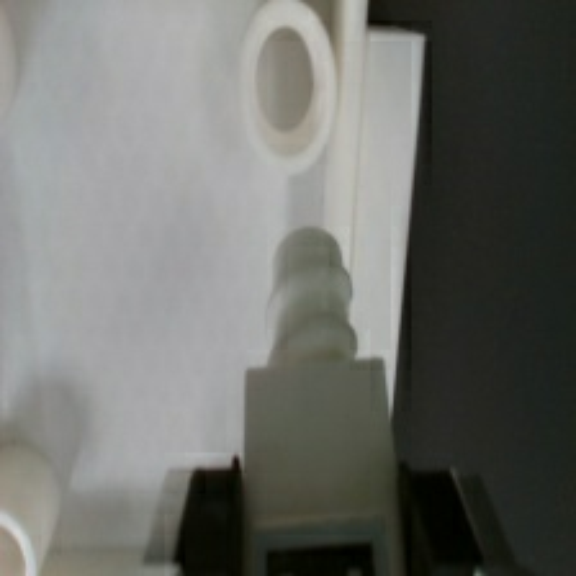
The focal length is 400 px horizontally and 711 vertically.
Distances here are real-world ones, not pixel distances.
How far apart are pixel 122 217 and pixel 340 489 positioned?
12.4 centimetres

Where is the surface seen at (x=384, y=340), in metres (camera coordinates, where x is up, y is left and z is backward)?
(-0.014, -0.039, -0.173)

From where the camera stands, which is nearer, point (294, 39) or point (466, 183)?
point (294, 39)

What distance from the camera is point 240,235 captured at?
0.570ft

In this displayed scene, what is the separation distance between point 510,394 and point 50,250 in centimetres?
21.9

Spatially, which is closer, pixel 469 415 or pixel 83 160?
pixel 83 160

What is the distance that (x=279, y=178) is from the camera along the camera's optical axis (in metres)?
0.17

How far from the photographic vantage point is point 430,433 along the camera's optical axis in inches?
8.28

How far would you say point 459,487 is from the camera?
0.261ft

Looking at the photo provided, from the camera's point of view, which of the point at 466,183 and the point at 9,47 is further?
the point at 466,183

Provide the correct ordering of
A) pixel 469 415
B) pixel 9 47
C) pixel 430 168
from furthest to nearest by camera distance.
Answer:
1. pixel 469 415
2. pixel 430 168
3. pixel 9 47

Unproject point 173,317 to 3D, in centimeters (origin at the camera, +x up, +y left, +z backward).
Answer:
(-0.8, 5.2, -17.8)

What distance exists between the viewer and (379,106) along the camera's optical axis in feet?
0.53

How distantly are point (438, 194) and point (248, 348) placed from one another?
94 millimetres

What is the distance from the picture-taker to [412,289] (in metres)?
0.19

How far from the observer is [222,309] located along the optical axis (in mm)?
180

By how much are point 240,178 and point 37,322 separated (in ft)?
0.30

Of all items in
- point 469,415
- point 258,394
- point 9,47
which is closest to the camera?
point 258,394

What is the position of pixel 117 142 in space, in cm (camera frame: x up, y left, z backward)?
(3.1, 6.9, -16.0)

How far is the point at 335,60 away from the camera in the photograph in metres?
0.15

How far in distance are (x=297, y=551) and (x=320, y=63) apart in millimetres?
107

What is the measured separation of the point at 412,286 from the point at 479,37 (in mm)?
65

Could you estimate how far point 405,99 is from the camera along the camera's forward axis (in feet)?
0.53
